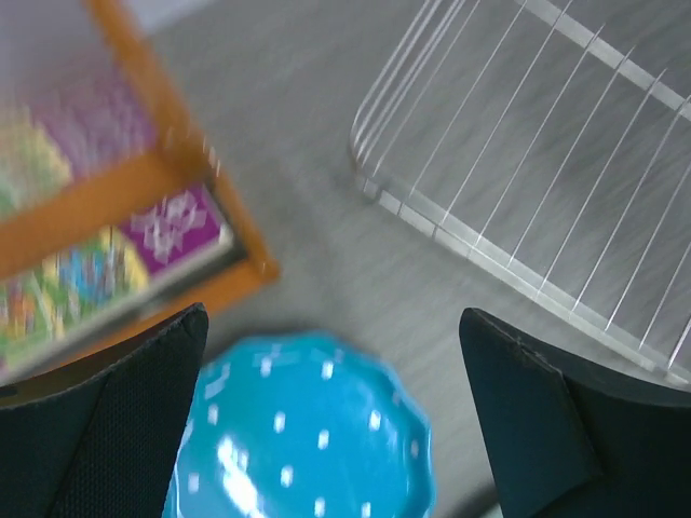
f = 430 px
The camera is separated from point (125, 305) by 26.4 cm.
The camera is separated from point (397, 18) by 33.7 cm.
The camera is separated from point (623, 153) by 35.2 cm.
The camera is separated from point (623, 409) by 6.5 cm.
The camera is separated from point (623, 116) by 35.4 cm.
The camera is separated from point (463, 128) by 33.7 cm.
